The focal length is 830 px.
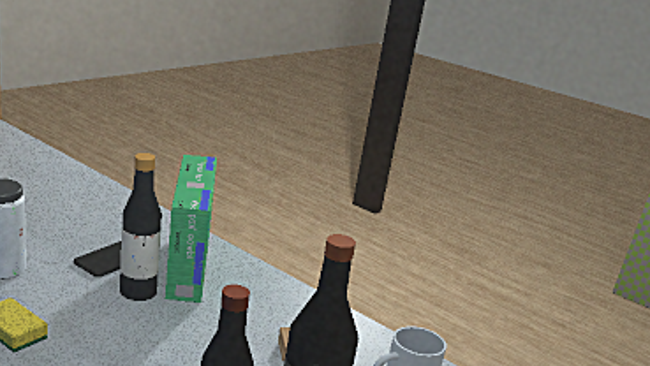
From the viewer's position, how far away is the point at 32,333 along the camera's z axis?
1106 mm

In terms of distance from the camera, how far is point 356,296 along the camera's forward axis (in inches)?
109.89

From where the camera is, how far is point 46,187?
5.252 ft

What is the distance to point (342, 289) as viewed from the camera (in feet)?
2.923

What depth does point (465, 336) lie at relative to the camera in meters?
2.664

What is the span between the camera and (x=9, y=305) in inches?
45.23

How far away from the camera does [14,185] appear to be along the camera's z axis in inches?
48.88
